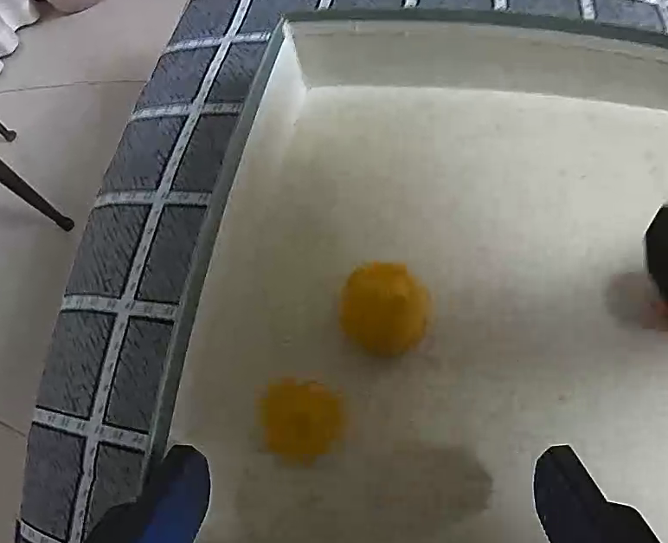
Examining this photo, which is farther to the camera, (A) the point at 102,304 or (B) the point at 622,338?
(A) the point at 102,304

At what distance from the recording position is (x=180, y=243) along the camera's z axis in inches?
6.99

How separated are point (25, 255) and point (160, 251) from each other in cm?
92.5

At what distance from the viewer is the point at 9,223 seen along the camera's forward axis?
97.3 centimetres

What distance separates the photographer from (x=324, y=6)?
221 millimetres

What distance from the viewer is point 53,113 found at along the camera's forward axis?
1089 mm

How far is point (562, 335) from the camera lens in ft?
0.454

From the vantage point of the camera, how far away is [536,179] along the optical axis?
0.161 meters

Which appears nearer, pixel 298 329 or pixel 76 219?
pixel 298 329

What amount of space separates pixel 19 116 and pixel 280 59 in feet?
4.149

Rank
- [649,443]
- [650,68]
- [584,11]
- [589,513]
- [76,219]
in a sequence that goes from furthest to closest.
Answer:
[76,219], [584,11], [650,68], [649,443], [589,513]

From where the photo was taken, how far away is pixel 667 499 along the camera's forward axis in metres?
0.113

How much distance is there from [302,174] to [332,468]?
0.316ft

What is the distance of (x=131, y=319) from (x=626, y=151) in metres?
0.177

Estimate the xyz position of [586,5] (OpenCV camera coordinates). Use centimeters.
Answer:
(10.8, -12.0, 19.6)

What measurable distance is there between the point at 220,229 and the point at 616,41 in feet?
0.462

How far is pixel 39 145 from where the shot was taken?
1.053m

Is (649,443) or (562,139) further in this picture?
(562,139)

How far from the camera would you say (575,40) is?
154 millimetres

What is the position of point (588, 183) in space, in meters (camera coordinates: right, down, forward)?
(0.082, -0.030, 0.157)

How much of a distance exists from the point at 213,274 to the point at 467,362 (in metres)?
0.073

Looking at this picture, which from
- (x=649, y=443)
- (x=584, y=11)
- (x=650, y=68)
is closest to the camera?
(x=649, y=443)

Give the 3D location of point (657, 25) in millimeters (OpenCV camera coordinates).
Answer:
(139, -112, 186)
